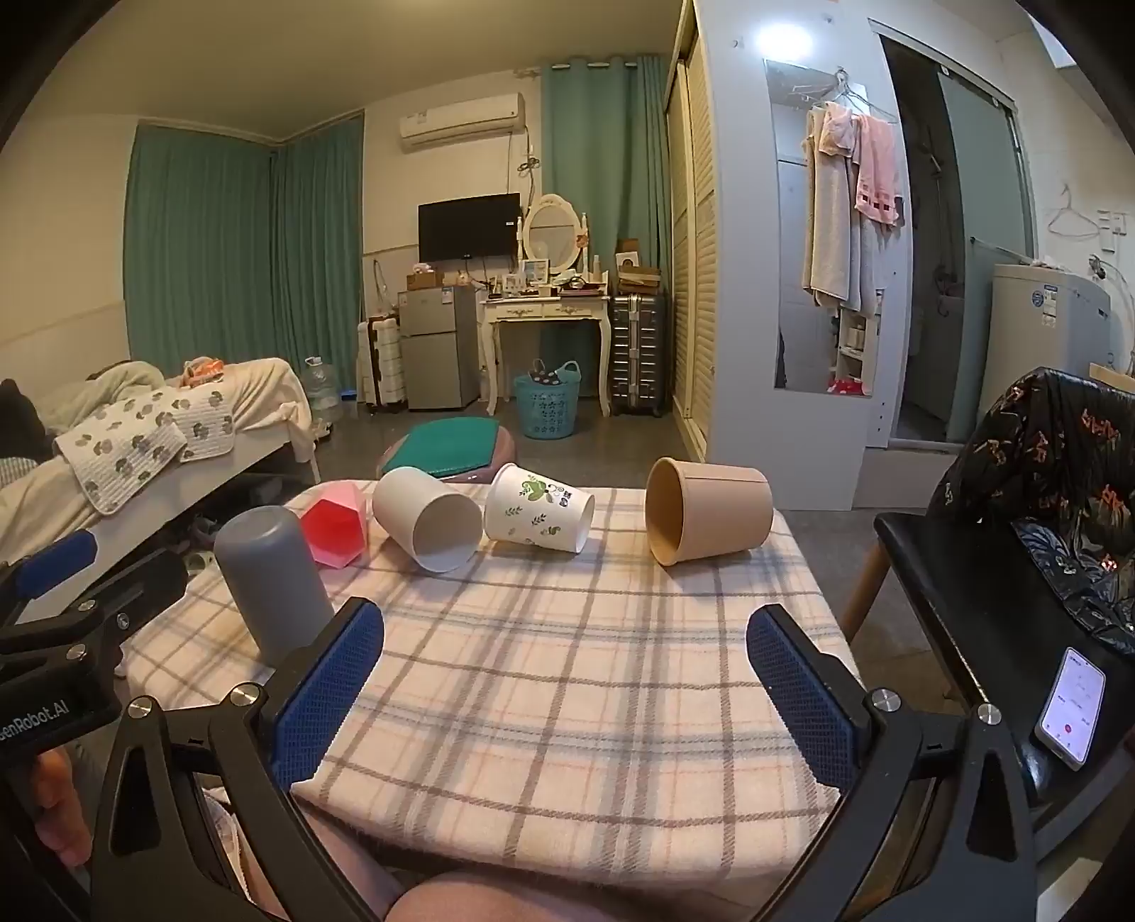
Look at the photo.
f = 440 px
Prompt: Set the gripper width for the tan cup: how wide is it?
Response: Roughly 0.075 meters

Prompt: Work out how far the tan cup is from the camera's viewpoint.
Response: Roughly 0.325 meters

